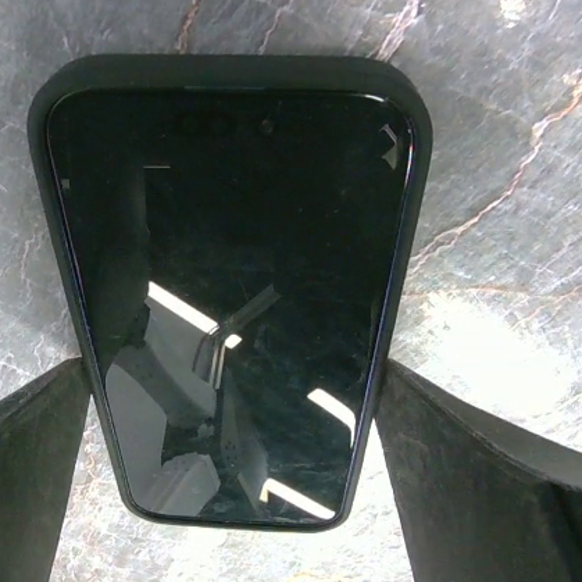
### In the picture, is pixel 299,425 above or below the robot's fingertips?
below

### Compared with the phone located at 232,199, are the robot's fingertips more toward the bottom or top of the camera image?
bottom

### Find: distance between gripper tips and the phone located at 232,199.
57 mm

